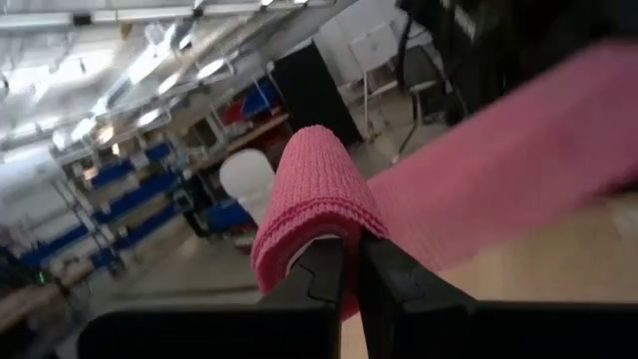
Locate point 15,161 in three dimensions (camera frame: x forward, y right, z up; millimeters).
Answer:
(4292, -4103, 285)

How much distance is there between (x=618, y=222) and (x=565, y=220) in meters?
0.06

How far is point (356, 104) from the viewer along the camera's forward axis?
521.0 centimetres

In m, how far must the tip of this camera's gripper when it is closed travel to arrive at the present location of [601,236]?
0.45

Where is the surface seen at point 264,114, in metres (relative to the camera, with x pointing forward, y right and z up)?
(5.065, -0.884, 1.068)

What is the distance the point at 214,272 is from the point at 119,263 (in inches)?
92.02

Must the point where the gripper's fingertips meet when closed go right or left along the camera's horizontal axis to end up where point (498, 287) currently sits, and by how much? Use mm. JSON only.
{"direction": "right", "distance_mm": 217}

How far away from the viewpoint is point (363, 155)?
14.769 feet

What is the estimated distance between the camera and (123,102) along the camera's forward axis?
5139 mm

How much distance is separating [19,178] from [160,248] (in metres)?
2.02

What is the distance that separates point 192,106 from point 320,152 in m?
6.06

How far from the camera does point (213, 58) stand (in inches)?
215.80

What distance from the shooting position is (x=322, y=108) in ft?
16.25

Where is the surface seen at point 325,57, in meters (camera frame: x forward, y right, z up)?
(5.082, 0.069, 1.970)

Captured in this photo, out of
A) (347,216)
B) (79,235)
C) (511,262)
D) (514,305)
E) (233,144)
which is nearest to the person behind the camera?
(514,305)

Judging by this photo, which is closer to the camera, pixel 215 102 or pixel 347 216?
pixel 347 216

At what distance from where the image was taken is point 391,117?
16.605 feet

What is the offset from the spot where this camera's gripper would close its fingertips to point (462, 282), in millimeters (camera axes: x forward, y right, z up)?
(336, 185, -120)

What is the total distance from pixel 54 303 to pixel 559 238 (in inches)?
94.85

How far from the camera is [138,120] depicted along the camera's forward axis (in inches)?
208.13

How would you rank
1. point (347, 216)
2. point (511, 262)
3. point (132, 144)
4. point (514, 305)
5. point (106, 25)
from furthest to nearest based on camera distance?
point (132, 144)
point (106, 25)
point (511, 262)
point (347, 216)
point (514, 305)

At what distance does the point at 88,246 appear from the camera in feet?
14.46

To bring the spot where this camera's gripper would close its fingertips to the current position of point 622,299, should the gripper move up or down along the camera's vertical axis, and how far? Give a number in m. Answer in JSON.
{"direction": "down", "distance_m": 0.098}

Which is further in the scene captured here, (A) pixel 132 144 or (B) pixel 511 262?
(A) pixel 132 144

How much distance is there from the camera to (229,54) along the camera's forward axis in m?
5.50

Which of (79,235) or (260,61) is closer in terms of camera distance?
(79,235)

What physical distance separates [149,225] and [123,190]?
2.218 ft
